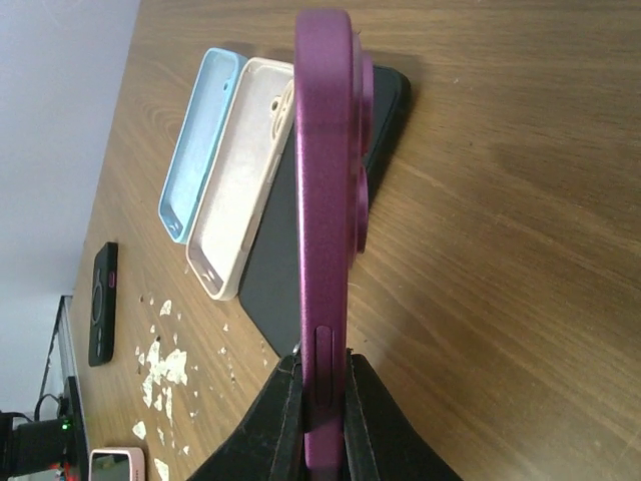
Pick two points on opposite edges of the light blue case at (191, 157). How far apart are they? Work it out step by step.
Physical size ≈ 15.2 cm
Edges: (167, 232), (227, 51)
Size in the image = √((227 − 167)² + (232 − 51)²) = 191 px
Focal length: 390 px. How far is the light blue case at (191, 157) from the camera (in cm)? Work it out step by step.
Distance = focal length × physical size / size in the image = 390 × 15.2 / 191 = 31.0 cm
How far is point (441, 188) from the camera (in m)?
0.15
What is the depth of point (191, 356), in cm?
29.6
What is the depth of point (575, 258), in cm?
11.2
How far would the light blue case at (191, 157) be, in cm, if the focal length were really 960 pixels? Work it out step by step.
Distance = focal length × physical size / size in the image = 960 × 15.2 / 191 = 76.4 cm
